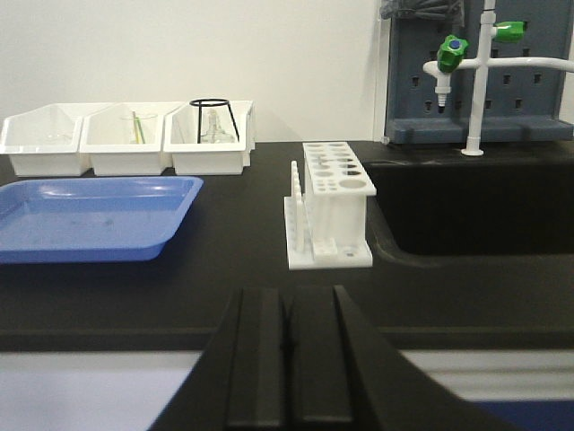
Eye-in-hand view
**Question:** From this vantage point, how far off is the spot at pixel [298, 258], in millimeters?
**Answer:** 532 millimeters

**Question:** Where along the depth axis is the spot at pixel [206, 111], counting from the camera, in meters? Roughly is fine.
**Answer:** 0.89 meters

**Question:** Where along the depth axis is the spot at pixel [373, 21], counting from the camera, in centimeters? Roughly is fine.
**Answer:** 101 centimeters

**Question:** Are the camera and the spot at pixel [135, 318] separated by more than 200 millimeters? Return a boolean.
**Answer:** true

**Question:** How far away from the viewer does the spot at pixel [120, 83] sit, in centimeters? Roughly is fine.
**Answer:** 108 centimeters

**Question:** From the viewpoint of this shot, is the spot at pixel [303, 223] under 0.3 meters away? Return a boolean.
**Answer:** false

